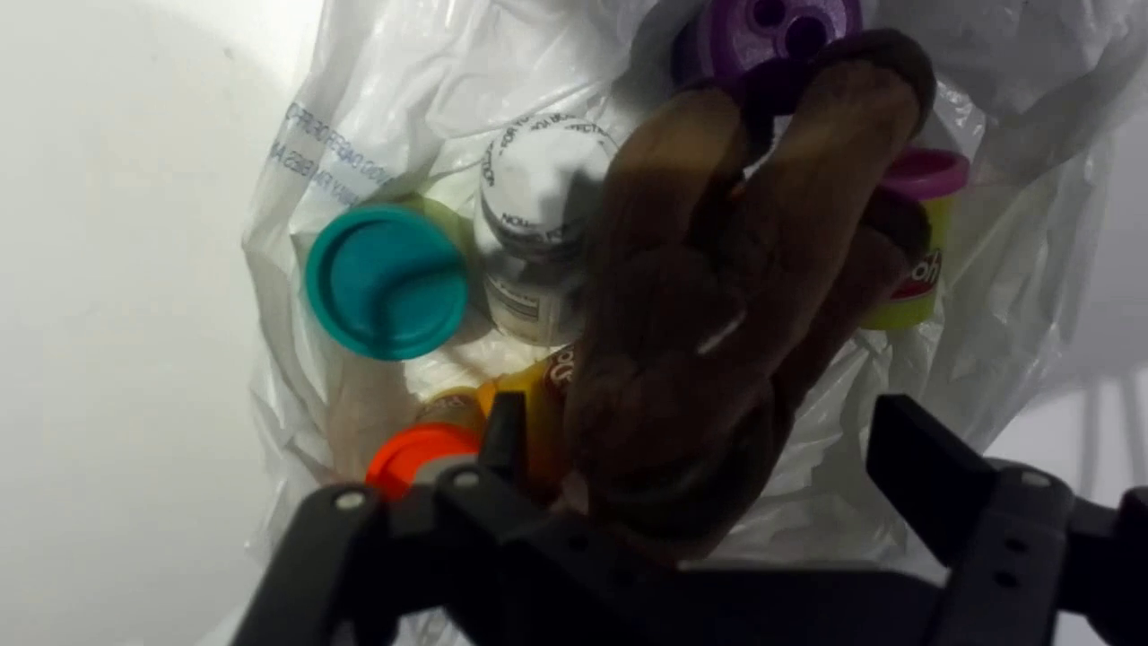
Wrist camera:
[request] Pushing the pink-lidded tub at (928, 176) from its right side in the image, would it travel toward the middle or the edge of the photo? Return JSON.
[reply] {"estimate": "the middle"}
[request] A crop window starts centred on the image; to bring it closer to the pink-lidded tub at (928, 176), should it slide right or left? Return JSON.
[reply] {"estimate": "right"}
